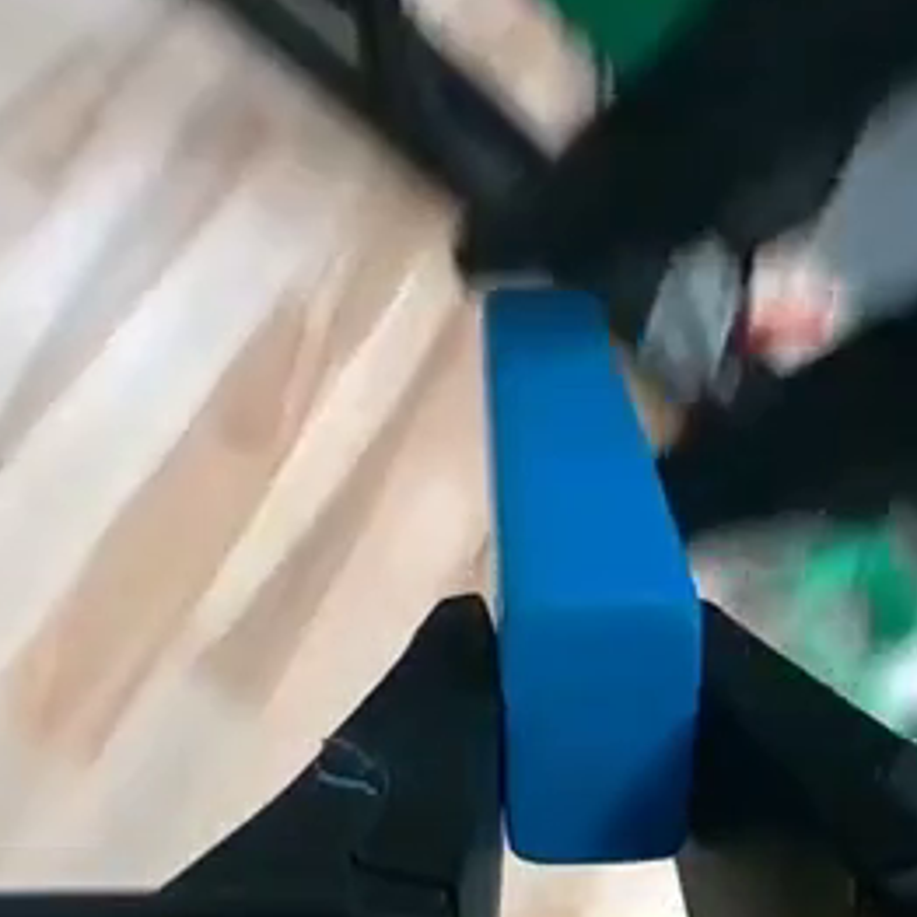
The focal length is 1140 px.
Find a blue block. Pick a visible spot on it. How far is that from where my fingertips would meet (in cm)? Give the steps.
Where the fingertips would meet: at (601, 657), depth ≈ 10.9 cm
Blue block: at (593, 575), depth ≈ 8.9 cm
Forward = object depth − fingertip depth = 8.9 − 10.9 = -2.0 cm
Right of the fingertips ≈ -0.3 cm
Down from the fingertips ≈ -1.0 cm
Straight-line distance = √(forward² + right² + down²) = √((-2.0)² + (-0.3)² + (-1.0)²) = 2.3 cm
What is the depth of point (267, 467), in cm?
47.8
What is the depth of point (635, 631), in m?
0.086
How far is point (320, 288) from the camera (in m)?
0.525
